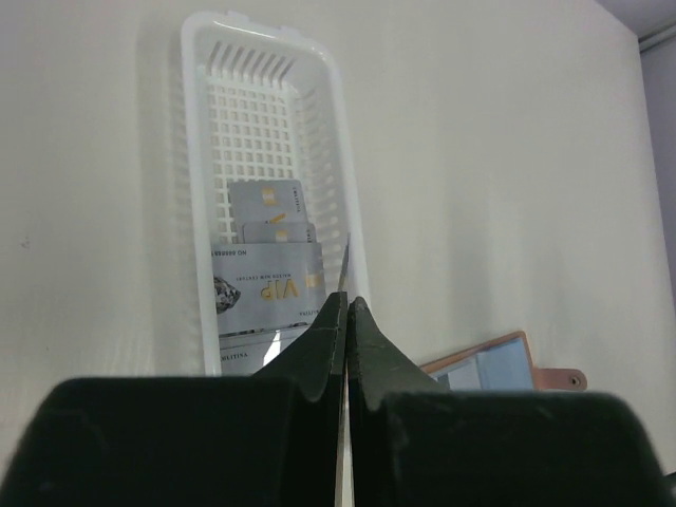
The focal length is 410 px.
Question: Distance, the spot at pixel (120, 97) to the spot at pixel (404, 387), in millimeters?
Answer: 248mm

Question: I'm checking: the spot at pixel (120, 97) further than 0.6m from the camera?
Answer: no

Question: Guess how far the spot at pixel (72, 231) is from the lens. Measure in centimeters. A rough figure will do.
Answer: 22cm

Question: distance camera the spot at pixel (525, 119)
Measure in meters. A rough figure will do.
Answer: 0.48m

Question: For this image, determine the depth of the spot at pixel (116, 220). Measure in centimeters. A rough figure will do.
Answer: 23cm

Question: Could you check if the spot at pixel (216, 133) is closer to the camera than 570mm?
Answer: yes

